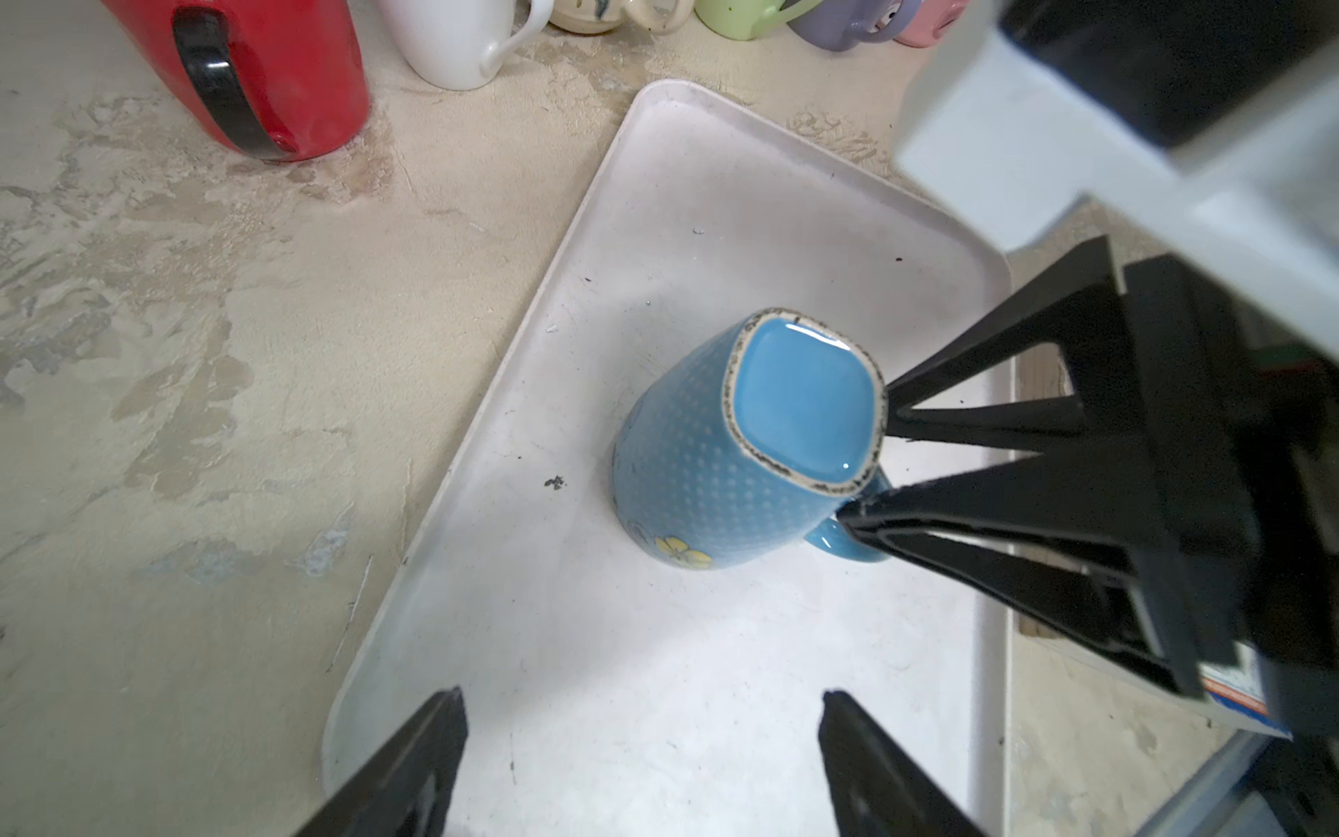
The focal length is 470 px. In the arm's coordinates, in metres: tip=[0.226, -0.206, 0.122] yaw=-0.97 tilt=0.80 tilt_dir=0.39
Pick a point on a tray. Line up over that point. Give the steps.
Tray: at (644, 678)
Where the gripper would land: (584, 618)
Gap right in the image ≈ 0.025 m
Gap up in the image ≈ -0.022 m
Image right, in the arm's axes = (cos(yaw), sin(yaw)) = (cos(-0.97), sin(-0.97)) = (0.565, -0.825)
Image up, in the arm's axes = (-sin(yaw), cos(yaw)) = (0.825, 0.565)
Move = gap right × image right + gap up × image up = 0.025 × (0.565, -0.825) + (-0.022) × (0.825, 0.565) = (-0.004, -0.033) m
Target = tip + move = (0.226, -0.206) + (-0.004, -0.033) = (0.222, -0.239) m
Length of the move = √((-0.004)² + (-0.033)²) = 0.033 m
Lined up already (within 0.02 m)? 0.033 ≥ 0.02, so no
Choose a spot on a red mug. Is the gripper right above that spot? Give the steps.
Red mug: at (258, 62)
Where the gripper would land: (584, 618)
Gap right in the image ≈ -0.144 m
Gap up in the image ≈ 0.206 m
Image right, in the arm's axes = (cos(yaw), sin(yaw)) = (cos(-0.97), sin(-0.97)) = (0.565, -0.825)
Image up, in the arm's axes = (-sin(yaw), cos(yaw)) = (0.825, 0.565)
Move = gap right × image right + gap up × image up = -0.144 × (0.565, -0.825) + 0.206 × (0.825, 0.565) = (0.089, 0.235) m
Target = tip + move = (0.226, -0.206) + (0.089, 0.235) = (0.315, 0.029) m
Length of the move = √(0.089² + 0.235²) = 0.251 m
Lined up (within 0.02 m)? 0.251 ≥ 0.02, so no
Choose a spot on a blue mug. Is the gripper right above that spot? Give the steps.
Blue mug: at (750, 440)
Where the gripper would land: (584, 618)
Gap right in the image ≈ 0.033 m
Gap up in the image ≈ 0.049 m
Image right, in the arm's axes = (cos(yaw), sin(yaw)) = (cos(-0.97), sin(-0.97)) = (0.565, -0.825)
Image up, in the arm's axes = (-sin(yaw), cos(yaw)) = (0.825, 0.565)
Move = gap right × image right + gap up × image up = 0.033 × (0.565, -0.825) + 0.049 × (0.825, 0.565) = (0.059, 0.000) m
Target = tip + move = (0.226, -0.206) + (0.059, 0.000) = (0.285, -0.206) m
Length of the move = √(0.059² + 0.000²) = 0.059 m
Lined up (within 0.02 m)? 0.059 ≥ 0.02, so no
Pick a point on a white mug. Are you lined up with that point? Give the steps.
White mug: at (453, 42)
Where the gripper would land: (584, 618)
Gap right in the image ≈ -0.077 m
Gap up in the image ≈ 0.263 m
Image right, in the arm's axes = (cos(yaw), sin(yaw)) = (cos(-0.97), sin(-0.97)) = (0.565, -0.825)
Image up, in the arm's axes = (-sin(yaw), cos(yaw)) = (0.825, 0.565)
Move = gap right × image right + gap up × image up = -0.077 × (0.565, -0.825) + 0.263 × (0.825, 0.565) = (0.173, 0.212) m
Target = tip + move = (0.226, -0.206) + (0.173, 0.212) = (0.399, 0.006) m
Length of the move = √(0.173² + 0.212²) = 0.274 m
Lined up (within 0.02 m)? 0.274 ≥ 0.02, so no
